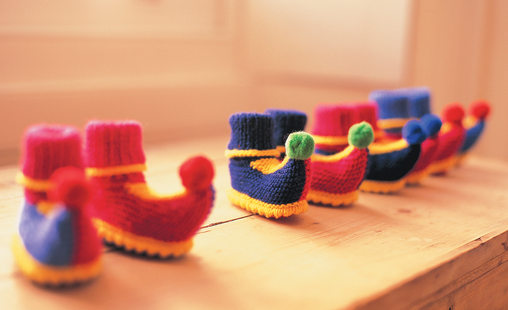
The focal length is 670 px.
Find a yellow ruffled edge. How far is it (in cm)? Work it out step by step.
Location: (140, 241)
Endpoints: (97, 231), (187, 251)
Apparent span = sqrt((187 - 97)**2 + (251 - 231)**2) = 92 px
True span ~ 7.1 cm
Distance from the camera = focal length * true span / apparent span = 670 * 7.1 / 92 = 51.7 cm
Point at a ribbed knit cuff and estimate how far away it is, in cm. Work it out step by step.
Location: (50, 150)
Endpoints: (20, 163), (80, 136)
Apparent span = sqrt((80 - 20)**2 + (163 - 136)**2) = 66 px
True span ~ 4.7 cm
Distance from the camera = focal length * true span / apparent span = 670 * 4.7 / 66 = 47.7 cm
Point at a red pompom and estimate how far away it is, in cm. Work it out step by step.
Location: (70, 187)
Endpoints: (55, 170), (85, 204)
Apparent span = sqrt((85 - 55)**2 + (204 - 170)**2) = 45 px
True span ~ 2.9 cm
Distance from the camera = focal length * true span / apparent span = 670 * 2.9 / 45 = 43.2 cm
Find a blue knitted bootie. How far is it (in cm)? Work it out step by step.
Location: (266, 167)
Endpoints: (241, 112), (290, 215)
Apparent span = sqrt((290 - 241)**2 + (215 - 112)**2) = 114 px
True span ~ 10.6 cm
Distance from the camera = focal length * true span / apparent span = 670 * 10.6 / 114 = 62.3 cm
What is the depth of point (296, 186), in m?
0.59
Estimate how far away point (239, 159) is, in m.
0.64
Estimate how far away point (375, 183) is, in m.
0.74
